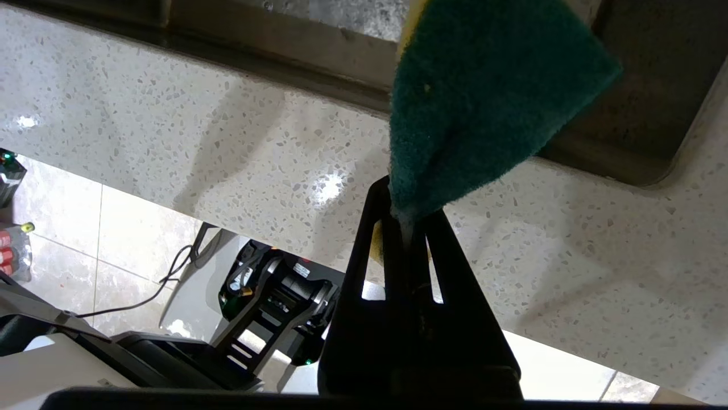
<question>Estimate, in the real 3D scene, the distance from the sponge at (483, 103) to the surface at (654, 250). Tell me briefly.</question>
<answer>About 16.6 cm.</answer>
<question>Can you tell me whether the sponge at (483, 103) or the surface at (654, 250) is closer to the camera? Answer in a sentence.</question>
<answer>The sponge at (483, 103) is closest.</answer>
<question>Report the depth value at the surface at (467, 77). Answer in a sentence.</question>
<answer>The surface at (467, 77) sits about 9.2 cm away.</answer>
